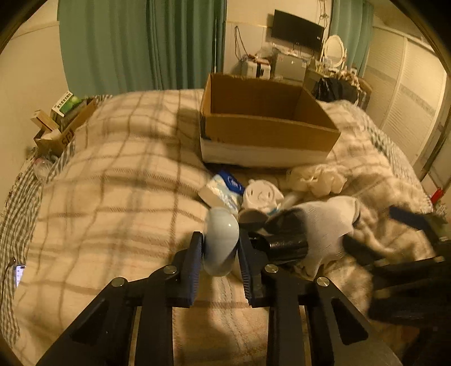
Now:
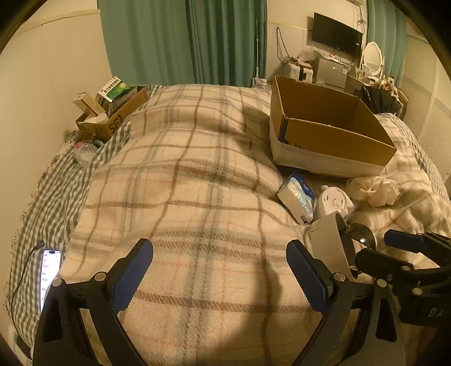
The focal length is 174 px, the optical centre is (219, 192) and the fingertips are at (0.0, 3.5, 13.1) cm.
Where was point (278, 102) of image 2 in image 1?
[207, 99]
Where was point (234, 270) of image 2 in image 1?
[141, 267]
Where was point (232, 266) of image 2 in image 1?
[141, 263]
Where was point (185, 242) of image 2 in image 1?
[103, 243]
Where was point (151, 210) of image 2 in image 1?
[85, 218]
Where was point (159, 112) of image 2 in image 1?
[98, 125]
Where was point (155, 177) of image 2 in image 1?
[87, 188]
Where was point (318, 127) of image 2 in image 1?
[243, 120]
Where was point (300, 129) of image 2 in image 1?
[221, 124]
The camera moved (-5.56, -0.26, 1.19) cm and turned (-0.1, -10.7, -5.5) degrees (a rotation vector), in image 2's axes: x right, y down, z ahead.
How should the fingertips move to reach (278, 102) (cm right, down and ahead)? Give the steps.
In image 1: (207, 99)
Lens distortion: too large to triangulate
Depth by eye ≈ 22.1 cm
Right of the camera ≈ 8.8 cm
Down from the camera ≈ -13.4 cm
From the fingertips = (right, down, depth) − fingertips = (8.8, -13.4, 22.1) − (0.0, 3.5, 13.1) = (8.8, -16.9, 9.0) cm
Between the fingers? no
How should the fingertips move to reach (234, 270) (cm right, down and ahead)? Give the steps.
In image 1: (141, 267)
Lens distortion: too large to triangulate
Depth by eye ≈ 11.5 cm
Right of the camera ≈ 1.1 cm
Down from the camera ≈ 5.6 cm
From the fingertips = (right, down, depth) − fingertips = (1.1, 5.6, 11.5) − (0.0, 3.5, 13.1) = (1.1, 2.1, -1.6) cm
Between the fingers? maybe
